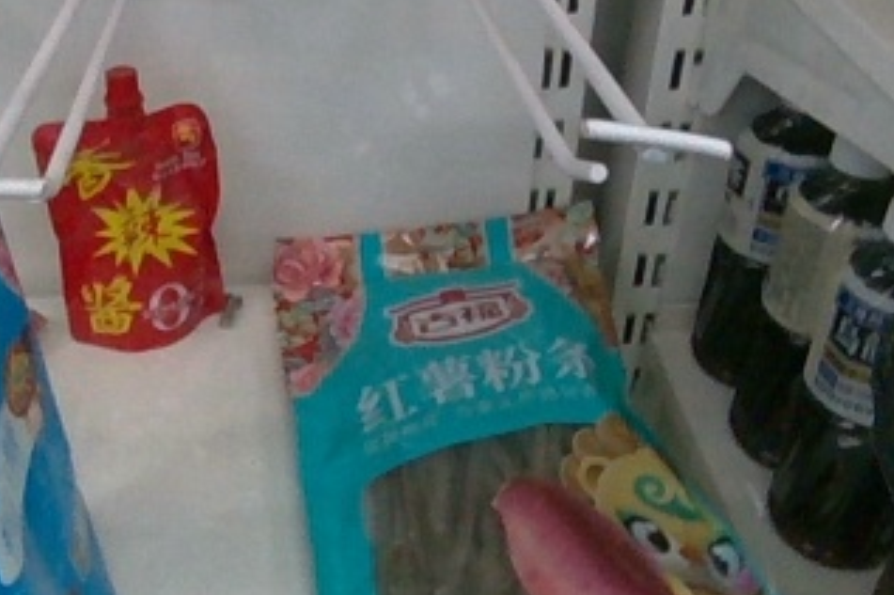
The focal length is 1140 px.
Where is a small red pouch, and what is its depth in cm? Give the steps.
Location: (133, 212)
Edge pixels: (49, 212), (218, 204)
Size in the image = sqrt((218 - 49)**2 + (212 - 204)**2) = 169 px
Actual size ~ 9.4 cm
Depth = focal length * actual size / size in the image = 1140 * 9.4 / 169 = 63.4 cm
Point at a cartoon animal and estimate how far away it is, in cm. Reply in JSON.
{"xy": [616, 472], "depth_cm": 52.2}
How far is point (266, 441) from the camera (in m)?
0.60
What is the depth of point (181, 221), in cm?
64.5
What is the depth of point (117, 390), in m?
0.64
